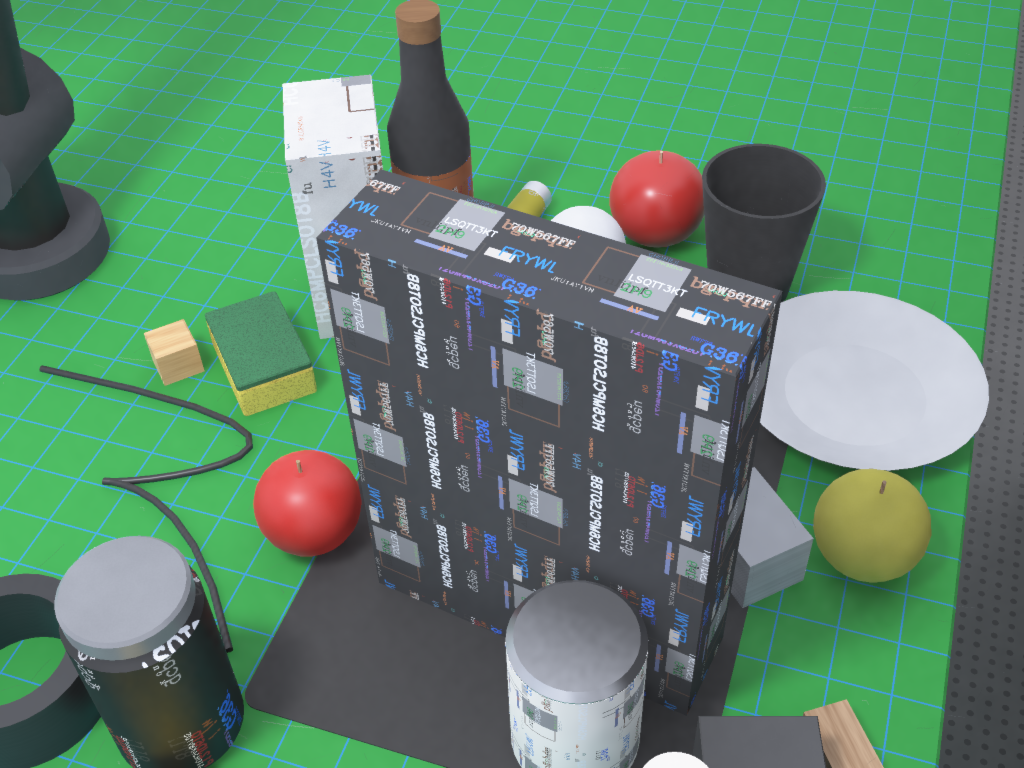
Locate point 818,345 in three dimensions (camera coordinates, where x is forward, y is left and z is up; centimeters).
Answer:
(93.9, -22.9, 2.9)

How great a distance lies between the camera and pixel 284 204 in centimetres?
108.3

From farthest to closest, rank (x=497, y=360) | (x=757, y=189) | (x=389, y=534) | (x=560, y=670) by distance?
(x=757, y=189) > (x=389, y=534) > (x=560, y=670) > (x=497, y=360)

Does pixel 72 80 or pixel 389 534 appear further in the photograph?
pixel 72 80

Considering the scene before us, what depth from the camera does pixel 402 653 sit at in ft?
2.54

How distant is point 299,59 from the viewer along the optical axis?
1.24 meters

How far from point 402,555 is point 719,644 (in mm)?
201

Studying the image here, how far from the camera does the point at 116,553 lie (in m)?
0.66

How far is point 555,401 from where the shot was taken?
59.8cm

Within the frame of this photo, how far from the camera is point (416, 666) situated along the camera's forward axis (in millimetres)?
766

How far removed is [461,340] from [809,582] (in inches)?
12.93

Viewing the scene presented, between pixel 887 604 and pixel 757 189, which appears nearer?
pixel 887 604

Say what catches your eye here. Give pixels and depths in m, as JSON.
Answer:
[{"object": "plate", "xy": [871, 382], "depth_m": 0.913}, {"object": "jar", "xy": [150, 653], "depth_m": 0.635}]

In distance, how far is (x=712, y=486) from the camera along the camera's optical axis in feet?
1.92

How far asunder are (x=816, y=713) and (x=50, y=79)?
712mm

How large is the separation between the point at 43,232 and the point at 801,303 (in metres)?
0.59

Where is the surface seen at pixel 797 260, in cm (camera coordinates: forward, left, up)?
(94.2, -21.4, 9.2)

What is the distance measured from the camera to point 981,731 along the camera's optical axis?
1671 millimetres
